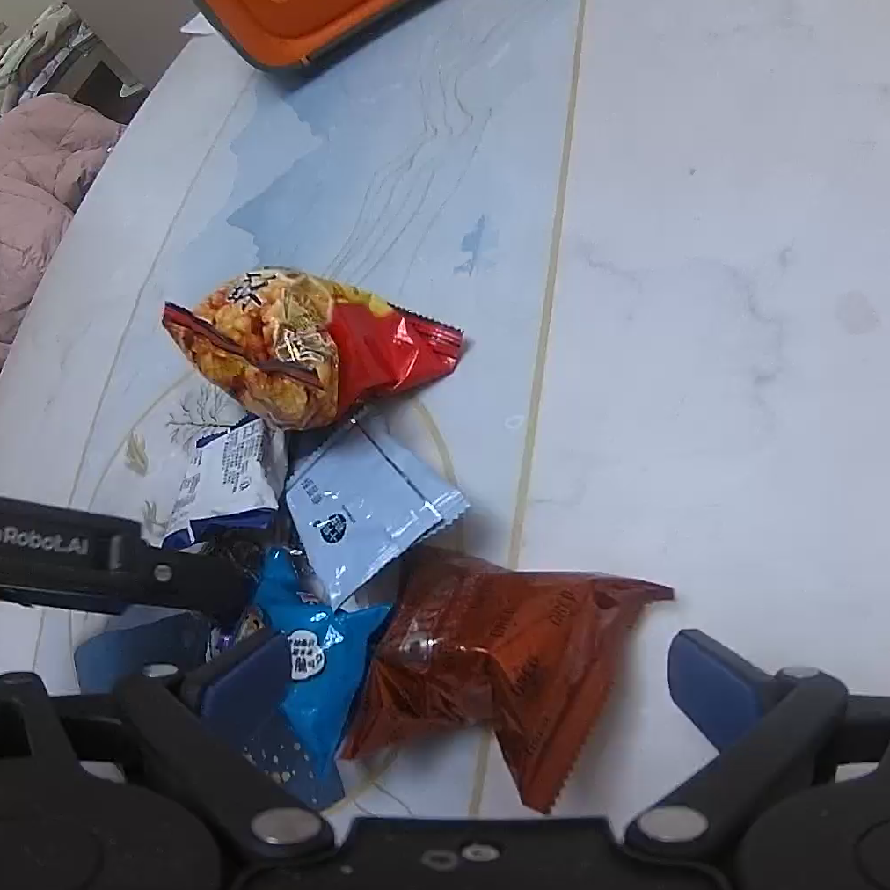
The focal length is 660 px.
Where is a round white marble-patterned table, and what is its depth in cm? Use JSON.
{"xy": [803, 256], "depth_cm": 24.2}
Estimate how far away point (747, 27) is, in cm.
29.7
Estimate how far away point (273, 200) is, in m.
0.374
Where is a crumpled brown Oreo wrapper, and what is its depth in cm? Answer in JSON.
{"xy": [505, 660], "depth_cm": 17.7}
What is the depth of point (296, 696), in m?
0.213
